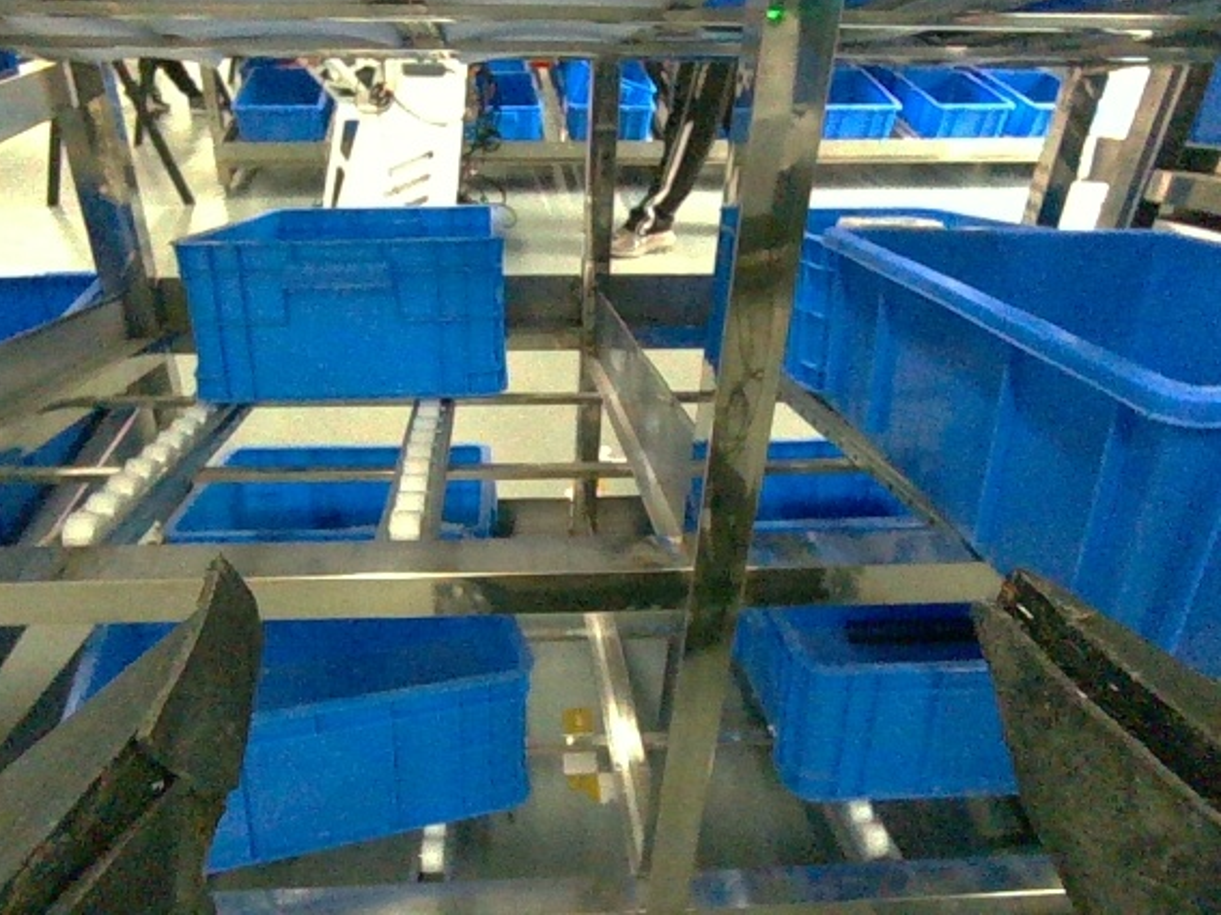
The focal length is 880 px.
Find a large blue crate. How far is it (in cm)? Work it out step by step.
Location: (319, 302)
Endpoints: (189, 307), (503, 300)
Apparent size = √((503 − 189)² + (307 − 300)²) = 314 px
Actual size ≈ 30.4 cm
Distance = focal length × actual size / apparent size = 880 × 30.4 / 314 = 85.2 cm
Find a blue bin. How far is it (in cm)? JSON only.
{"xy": [1045, 399], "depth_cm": 50.3}
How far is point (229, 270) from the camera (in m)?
0.830
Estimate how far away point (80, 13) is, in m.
0.647
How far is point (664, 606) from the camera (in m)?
0.602
